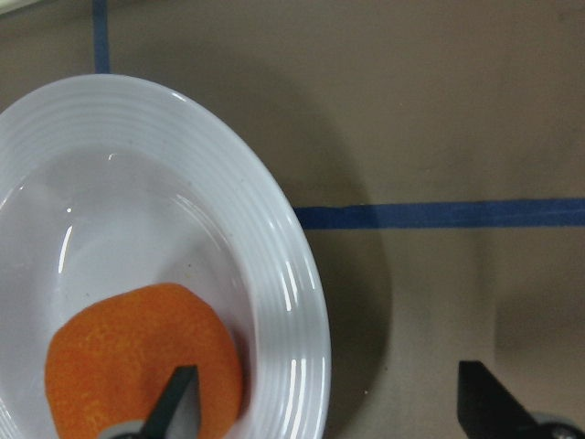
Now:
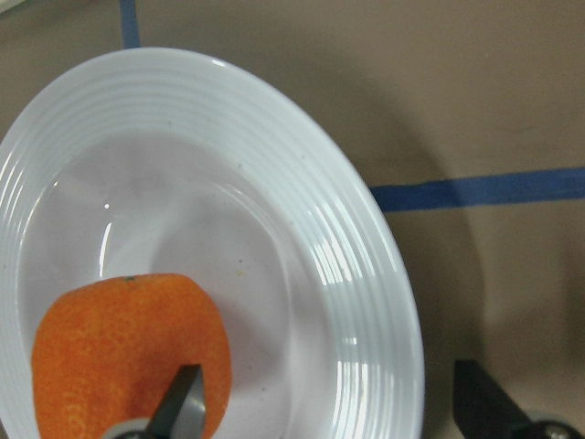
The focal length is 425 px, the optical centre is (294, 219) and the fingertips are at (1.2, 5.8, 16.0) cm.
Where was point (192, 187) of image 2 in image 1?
[147, 196]
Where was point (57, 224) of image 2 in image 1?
[21, 224]
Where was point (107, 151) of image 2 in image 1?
[72, 161]
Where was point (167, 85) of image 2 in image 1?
[132, 109]
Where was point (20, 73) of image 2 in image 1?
out of view
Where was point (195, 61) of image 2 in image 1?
[158, 92]
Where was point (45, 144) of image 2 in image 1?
[16, 149]
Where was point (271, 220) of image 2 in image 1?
[214, 230]
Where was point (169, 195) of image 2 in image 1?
[127, 202]
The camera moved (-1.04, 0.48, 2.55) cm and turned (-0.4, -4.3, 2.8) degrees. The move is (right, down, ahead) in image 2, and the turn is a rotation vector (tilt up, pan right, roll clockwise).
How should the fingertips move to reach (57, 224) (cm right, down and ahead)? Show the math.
In image 1: (21, 224)
Lens distortion: small
With the camera's turn undone = (21, 224) rotated by (0.4, 4.3, -2.8) degrees = (65, 233)
Shift in y = 233 - 224 = 9 px, too small to triangulate
Depth ~ 20.1 cm
Right of the camera = (x - centre x) * depth / focal length = (57 - 294) * 20.1 / 425 = -11.2 cm
Down from the camera = (y - centre y) * depth / focal length = (224 - 219) * 20.1 / 425 = 0.2 cm
Offset = (right, down, depth) - fingertips = (-11.2, 0.2, 20.1) - (1.2, 5.8, 16.0) = (-12.4, -5.6, 4.1) cm
Between the fingers? no
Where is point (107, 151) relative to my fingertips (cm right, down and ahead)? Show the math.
In image 1: (72, 161)
Lens distortion: small
With the camera's turn undone = (72, 161) rotated by (0.4, 4.3, -2.8) degrees = (108, 170)
Shift in y = 170 - 151 = 19 px
Pixels from centre = 170 - 219 = -49 px
Depth = (focal length * move down - pixels from centre * move ahead) / shift = (425 * 0.48 - (-49) * 2.55) / 19 = (204 - (-124.95)) / 19 = 328.95 / 19 = 17.3 cm
Right of the camera = (x - centre x) * depth / focal length = (107 - 294) * 17.3 / 425 = -7.6 cm
Down from the camera = (y - centre y) * depth / focal length = (151 - 219) * 17.3 / 425 = -2.8 cm
Offset = (right, down, depth) - fingertips = (-7.6, -2.8, 17.3) - (1.2, 5.8, 16.0) = (-8.8, -8.6, 1.3) cm
Between the fingers? no
